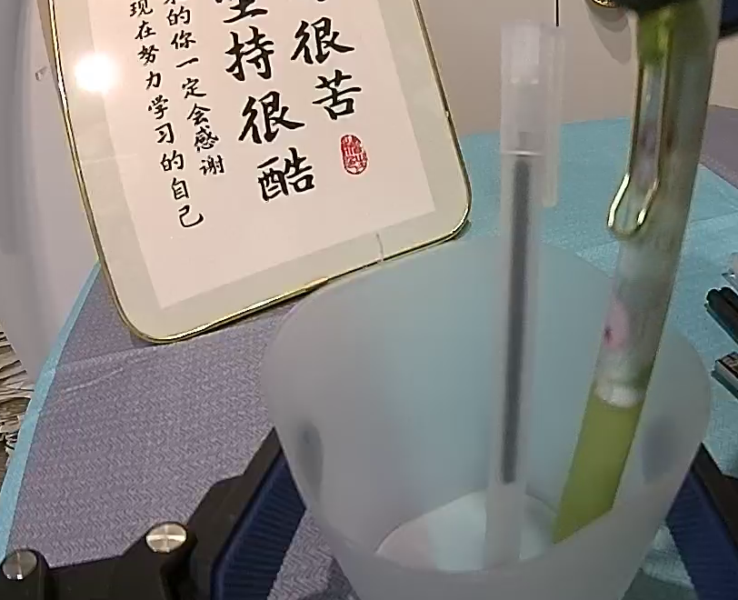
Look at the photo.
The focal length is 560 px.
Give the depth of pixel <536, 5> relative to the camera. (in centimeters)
Approximately 51.5 centimeters.

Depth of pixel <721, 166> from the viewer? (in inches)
Approximately 12.9 inches.

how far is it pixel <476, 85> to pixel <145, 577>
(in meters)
Approximately 0.586 meters.

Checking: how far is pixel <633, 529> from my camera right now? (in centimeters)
Approximately 7.8 centimeters.

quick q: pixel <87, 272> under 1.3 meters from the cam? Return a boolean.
True

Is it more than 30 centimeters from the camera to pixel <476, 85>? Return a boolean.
True

